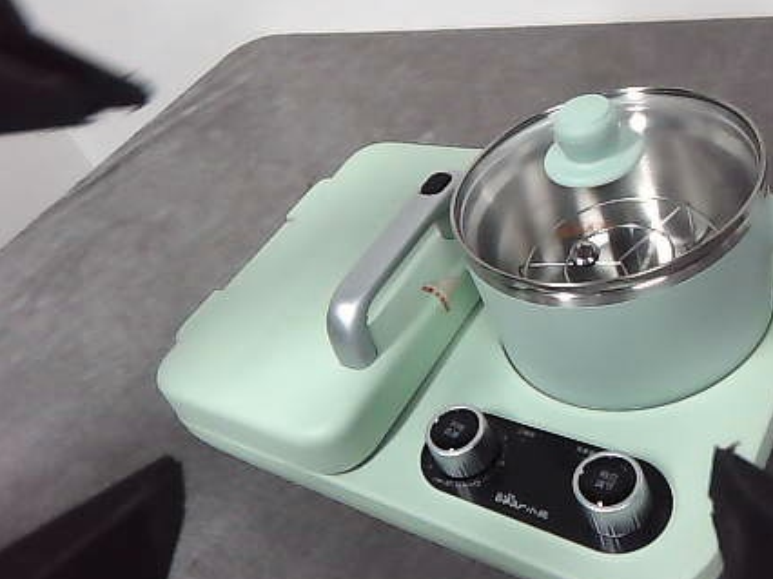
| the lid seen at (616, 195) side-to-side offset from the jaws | 8.3 centimetres to the right |
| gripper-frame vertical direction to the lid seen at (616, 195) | down |
